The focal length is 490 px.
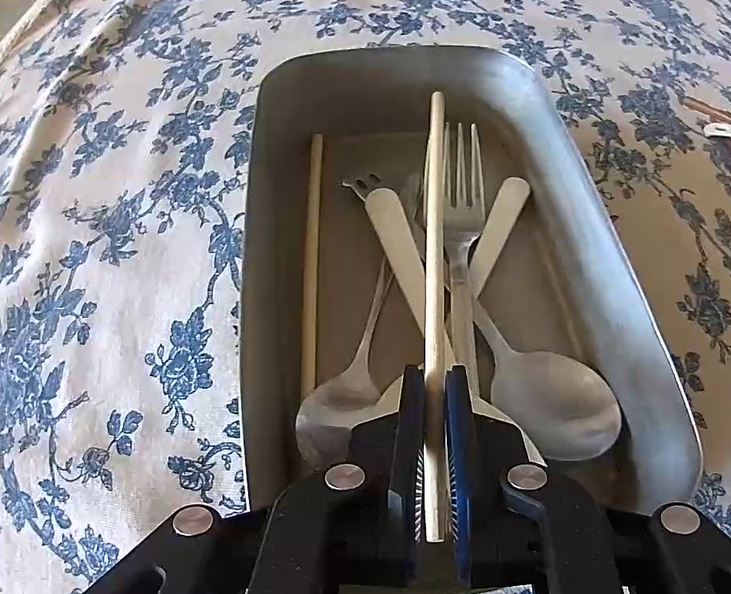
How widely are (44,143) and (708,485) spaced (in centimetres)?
40.4

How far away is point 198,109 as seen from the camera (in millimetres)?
266

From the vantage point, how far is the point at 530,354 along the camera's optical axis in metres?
0.178

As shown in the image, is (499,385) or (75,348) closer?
(499,385)

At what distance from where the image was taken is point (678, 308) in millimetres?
191

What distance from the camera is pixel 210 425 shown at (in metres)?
0.175

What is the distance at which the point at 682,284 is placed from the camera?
0.644ft

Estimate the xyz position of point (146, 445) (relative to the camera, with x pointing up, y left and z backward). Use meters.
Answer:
(-0.058, 0.086, -0.171)

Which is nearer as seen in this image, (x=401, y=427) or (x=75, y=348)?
(x=401, y=427)

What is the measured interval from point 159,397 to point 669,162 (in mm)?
289

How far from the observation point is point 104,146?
257 mm

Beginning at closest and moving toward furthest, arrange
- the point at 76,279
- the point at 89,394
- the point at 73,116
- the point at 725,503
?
the point at 725,503 < the point at 89,394 < the point at 76,279 < the point at 73,116

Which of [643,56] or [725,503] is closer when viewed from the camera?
[725,503]

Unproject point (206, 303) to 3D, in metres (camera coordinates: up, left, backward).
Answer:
(-0.004, 0.068, -0.201)

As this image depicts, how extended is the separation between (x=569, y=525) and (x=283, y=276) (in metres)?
0.148

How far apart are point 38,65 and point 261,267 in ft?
1.139

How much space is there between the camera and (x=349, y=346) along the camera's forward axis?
0.618ft

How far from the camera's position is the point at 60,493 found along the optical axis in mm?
158

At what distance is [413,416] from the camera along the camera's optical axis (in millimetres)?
102

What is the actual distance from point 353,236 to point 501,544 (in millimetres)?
160

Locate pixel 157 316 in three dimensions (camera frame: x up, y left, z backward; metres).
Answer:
(-0.010, 0.090, -0.199)

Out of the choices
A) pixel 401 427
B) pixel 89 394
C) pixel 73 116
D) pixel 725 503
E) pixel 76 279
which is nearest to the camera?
pixel 401 427

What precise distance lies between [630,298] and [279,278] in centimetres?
12.7
